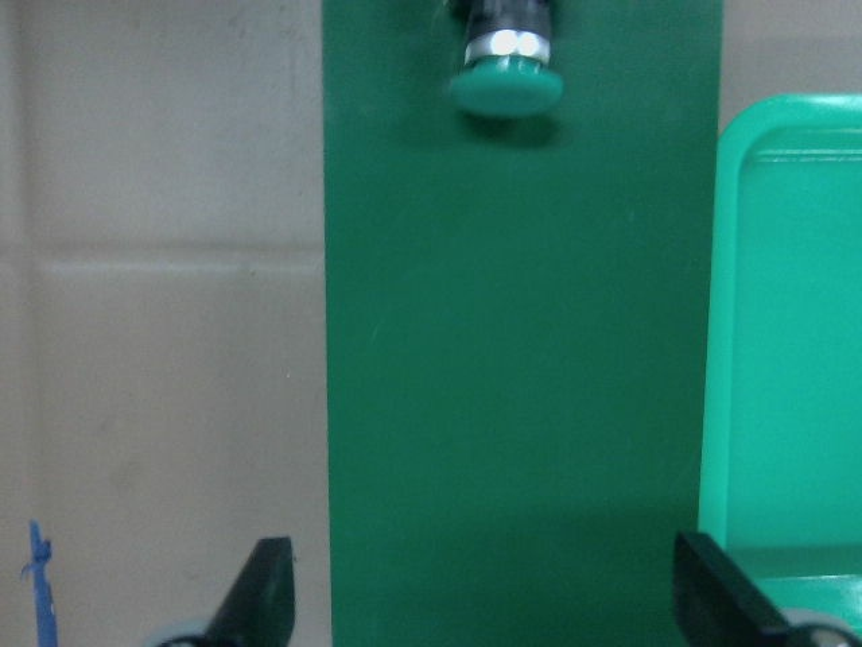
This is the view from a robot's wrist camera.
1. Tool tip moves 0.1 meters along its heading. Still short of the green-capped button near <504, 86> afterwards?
no
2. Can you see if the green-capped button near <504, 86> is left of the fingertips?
no
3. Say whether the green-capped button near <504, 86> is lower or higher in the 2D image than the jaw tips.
higher
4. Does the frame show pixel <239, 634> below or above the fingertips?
below
